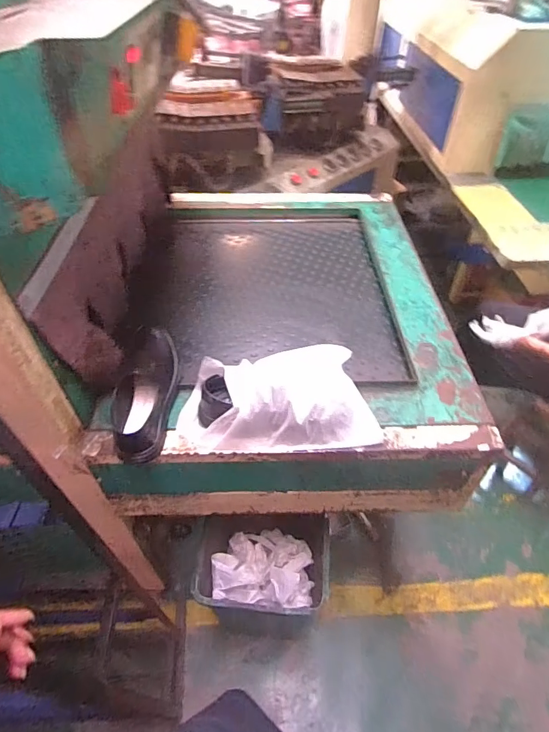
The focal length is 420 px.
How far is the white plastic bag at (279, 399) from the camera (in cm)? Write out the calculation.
Opposite edges: (175, 430), (374, 414)
True size parallel to the image plane ≈ 36.5 cm
Size in pixels = √((374 - 175)² + (430 - 414)²) = 200 px
Depth = focal length × true size / size in pixels = 420 × 36.5 / 200 = 76.7 cm
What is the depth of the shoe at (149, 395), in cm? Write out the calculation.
Opposite edges: (160, 328), (127, 463)
True size parallel to the image plane ≈ 25.5 cm
Size in pixels = √((160 - 127)² + (463 - 328)²) = 139 px
Depth = focal length × true size / size in pixels = 420 × 25.5 / 139 = 77.1 cm
